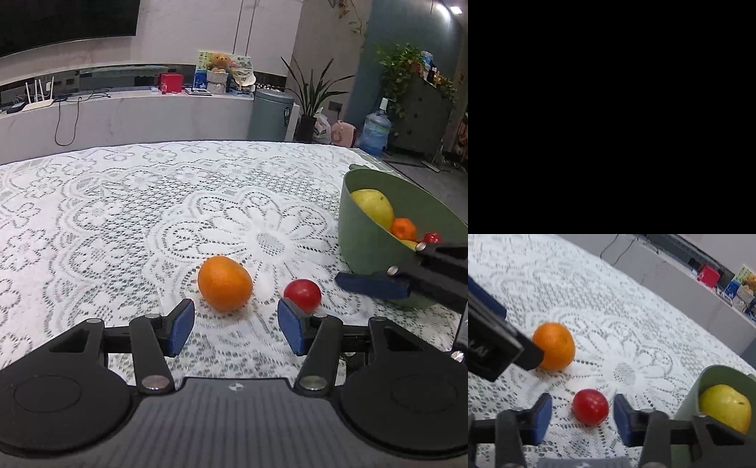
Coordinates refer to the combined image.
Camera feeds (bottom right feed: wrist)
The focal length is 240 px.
Q1. Estimate the camera's range to the red fruit at <590, 406>. Use centimetres. Format: JSON
A1. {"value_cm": 19.5}

Q2. Is the orange at <555, 346> more in the foreground than pixel <742, 284>? Format: JSON
A2. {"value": true}

Q3. Determine the additional camera distance of pixel <736, 326> over pixel <618, 350>. Use centimetres. Format: JSON
A3. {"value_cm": 126.7}

Q4. Pixel <715, 351>: more than 100 cm from the lens or not? Format: JSON
A4. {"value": false}

